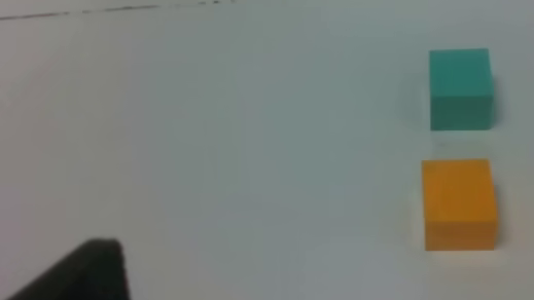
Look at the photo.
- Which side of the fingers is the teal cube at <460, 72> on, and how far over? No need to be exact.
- Right 9 cm.
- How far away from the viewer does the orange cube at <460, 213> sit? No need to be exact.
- About 35 cm.
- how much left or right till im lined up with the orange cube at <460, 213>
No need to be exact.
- Right 7 cm.
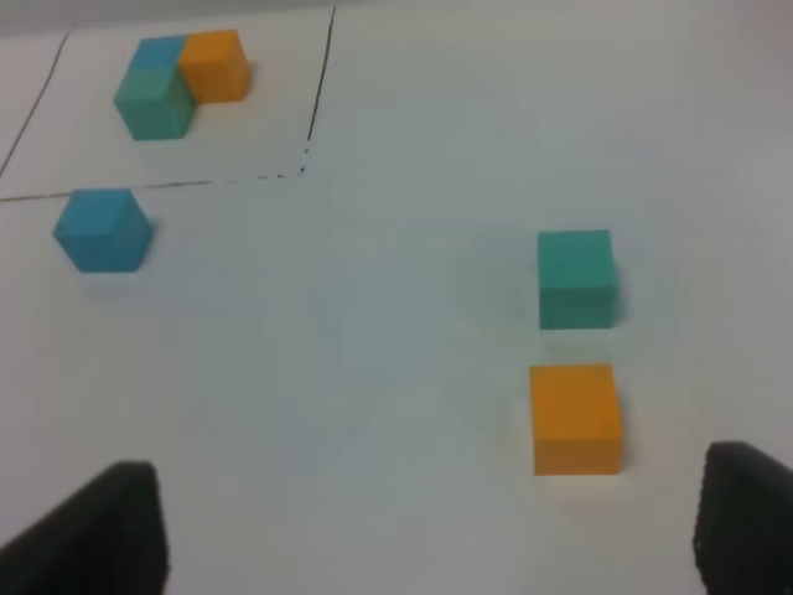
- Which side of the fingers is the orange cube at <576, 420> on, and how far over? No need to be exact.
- Right 8 cm.
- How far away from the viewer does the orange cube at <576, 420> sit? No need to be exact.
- About 35 cm.
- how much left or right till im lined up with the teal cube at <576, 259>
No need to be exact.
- Right 10 cm.
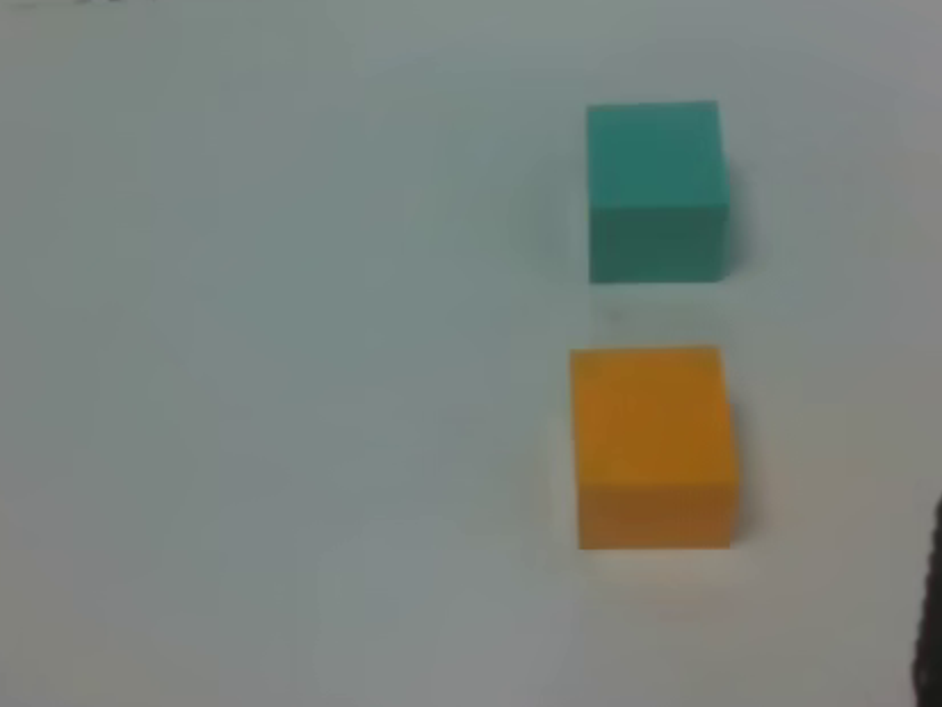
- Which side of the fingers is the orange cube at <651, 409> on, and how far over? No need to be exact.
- Right 8 cm.
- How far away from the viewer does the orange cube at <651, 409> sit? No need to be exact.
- About 35 cm.
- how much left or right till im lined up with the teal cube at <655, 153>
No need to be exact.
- Right 9 cm.
